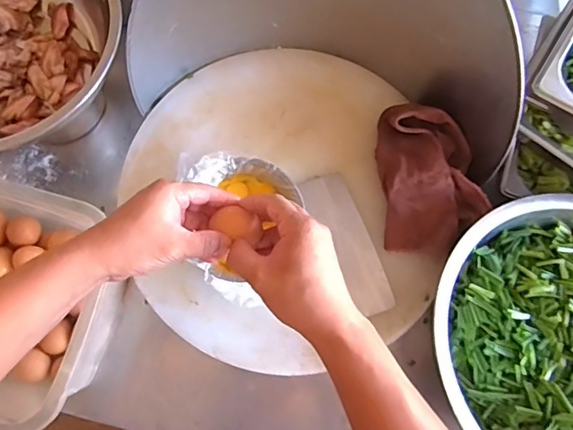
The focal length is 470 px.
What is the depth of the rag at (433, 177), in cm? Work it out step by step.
Edges: (433, 107), (433, 251)
True span: about 19.7 cm
Apparent span = 251 - 107 = 144 px
Depth = focal length * true span / apparent span = 470 * 19.7 / 144 = 64.3 cm
